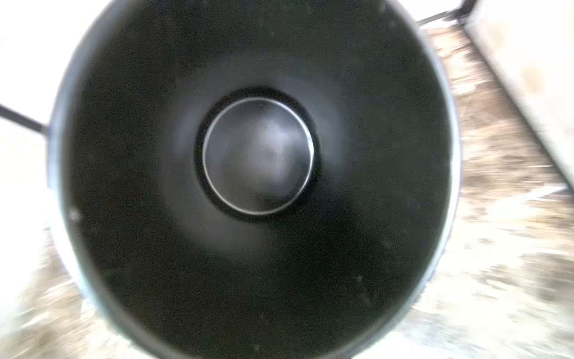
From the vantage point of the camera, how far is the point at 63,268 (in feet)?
1.607

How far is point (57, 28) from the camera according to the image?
1.375 feet

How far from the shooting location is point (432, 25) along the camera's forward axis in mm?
445

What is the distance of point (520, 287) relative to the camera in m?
0.264

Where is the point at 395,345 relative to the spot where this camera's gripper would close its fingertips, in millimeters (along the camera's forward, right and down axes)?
(184, 152, 168)

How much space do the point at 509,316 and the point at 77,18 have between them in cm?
87.1

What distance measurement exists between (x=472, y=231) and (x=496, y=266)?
0.048 meters

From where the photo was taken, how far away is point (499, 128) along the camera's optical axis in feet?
1.102

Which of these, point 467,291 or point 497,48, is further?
point 497,48

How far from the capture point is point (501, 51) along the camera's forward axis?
0.402m

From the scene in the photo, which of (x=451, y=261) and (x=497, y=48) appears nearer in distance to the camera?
(x=451, y=261)

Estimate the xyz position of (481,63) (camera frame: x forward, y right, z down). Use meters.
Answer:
(0.385, 0.374, -0.205)

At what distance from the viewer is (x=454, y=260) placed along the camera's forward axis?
0.961 ft

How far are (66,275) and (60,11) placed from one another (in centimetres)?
53.8

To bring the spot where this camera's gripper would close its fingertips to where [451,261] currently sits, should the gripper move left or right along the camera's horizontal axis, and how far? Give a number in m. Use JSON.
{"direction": "right", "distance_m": 0.242}

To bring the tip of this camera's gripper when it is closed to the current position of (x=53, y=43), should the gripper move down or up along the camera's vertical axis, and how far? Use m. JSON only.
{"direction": "up", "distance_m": 0.326}

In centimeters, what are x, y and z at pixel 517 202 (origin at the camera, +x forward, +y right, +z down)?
(29.6, 34.1, 3.4)

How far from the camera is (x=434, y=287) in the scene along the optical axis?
28.9 cm

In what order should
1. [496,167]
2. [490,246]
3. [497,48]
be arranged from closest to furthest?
[490,246], [496,167], [497,48]

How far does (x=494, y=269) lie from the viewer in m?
0.277

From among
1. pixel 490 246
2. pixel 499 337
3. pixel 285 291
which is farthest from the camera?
pixel 490 246

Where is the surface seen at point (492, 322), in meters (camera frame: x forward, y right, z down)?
(0.260, 0.268, 0.176)

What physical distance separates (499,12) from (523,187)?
336 mm

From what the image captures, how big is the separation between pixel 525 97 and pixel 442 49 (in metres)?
0.164

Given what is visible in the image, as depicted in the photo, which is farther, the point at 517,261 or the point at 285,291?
the point at 517,261

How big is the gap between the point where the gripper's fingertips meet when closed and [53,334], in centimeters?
66.3
